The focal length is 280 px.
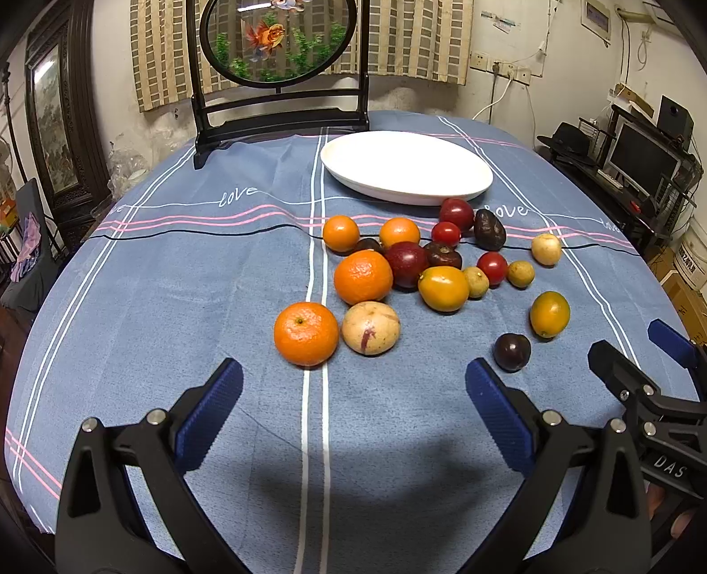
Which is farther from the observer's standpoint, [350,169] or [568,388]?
[350,169]

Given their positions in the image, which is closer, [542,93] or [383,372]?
[383,372]

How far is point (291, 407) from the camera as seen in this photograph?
16.4 cm

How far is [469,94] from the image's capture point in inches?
37.05

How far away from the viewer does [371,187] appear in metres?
0.294

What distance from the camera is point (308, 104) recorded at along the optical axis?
98.9 centimetres

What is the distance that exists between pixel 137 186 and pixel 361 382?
517 millimetres

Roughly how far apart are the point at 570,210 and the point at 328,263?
0.406 metres

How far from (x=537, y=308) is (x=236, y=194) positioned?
369 mm

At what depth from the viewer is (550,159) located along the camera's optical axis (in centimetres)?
99.1

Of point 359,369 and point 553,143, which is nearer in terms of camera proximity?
point 359,369

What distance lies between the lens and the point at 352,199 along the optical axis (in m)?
0.331

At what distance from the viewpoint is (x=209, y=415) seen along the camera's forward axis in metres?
0.076

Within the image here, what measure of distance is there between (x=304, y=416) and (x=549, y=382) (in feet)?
0.621

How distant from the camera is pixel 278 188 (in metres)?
0.356

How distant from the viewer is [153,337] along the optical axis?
0.624 feet

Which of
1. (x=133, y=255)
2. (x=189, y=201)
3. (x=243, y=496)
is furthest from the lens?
(x=189, y=201)

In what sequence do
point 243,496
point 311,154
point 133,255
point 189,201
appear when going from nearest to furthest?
1. point 243,496
2. point 133,255
3. point 189,201
4. point 311,154

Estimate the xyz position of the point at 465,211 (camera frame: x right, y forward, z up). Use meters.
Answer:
(0.121, 0.271, 0.080)

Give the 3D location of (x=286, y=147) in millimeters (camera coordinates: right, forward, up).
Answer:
(-126, 460, 262)

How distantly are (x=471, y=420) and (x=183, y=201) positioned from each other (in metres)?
0.439

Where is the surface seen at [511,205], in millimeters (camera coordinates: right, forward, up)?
(223, 329, 113)

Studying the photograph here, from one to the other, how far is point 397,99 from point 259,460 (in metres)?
1.283
